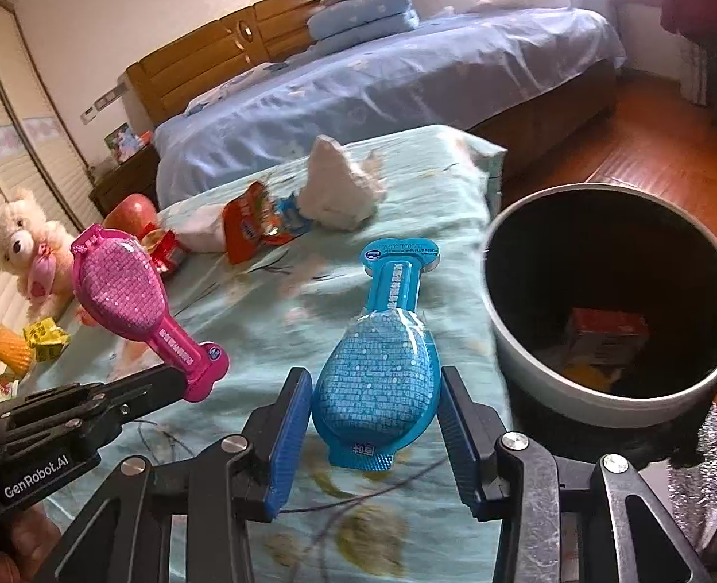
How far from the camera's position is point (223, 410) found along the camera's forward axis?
18.9cm

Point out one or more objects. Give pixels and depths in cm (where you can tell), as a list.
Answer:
- blue blister pack (383,371): 11.0 cm
- crumpled tissue (340,189): 25.2 cm
- trash bin (523,350)

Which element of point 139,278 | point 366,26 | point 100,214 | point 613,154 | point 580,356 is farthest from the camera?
point 100,214

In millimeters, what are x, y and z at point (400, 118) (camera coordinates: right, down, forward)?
(83, -347, 649)

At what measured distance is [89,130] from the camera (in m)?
1.723

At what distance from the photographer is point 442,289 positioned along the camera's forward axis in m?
0.191

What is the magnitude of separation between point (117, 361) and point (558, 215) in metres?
0.413

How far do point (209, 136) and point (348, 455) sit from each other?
2.106 ft

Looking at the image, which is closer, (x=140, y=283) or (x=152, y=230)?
(x=140, y=283)

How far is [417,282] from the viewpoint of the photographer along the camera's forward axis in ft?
0.474

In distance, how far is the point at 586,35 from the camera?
0.833 metres

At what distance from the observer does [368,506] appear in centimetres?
12.4

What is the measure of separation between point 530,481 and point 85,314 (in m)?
0.381

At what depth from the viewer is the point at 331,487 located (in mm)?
137

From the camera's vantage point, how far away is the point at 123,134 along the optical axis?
174.0 centimetres

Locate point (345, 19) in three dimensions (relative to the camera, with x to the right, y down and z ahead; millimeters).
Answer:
(-73, -1307, 1334)

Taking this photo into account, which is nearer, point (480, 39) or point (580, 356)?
point (580, 356)

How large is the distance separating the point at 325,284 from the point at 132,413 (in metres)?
0.145
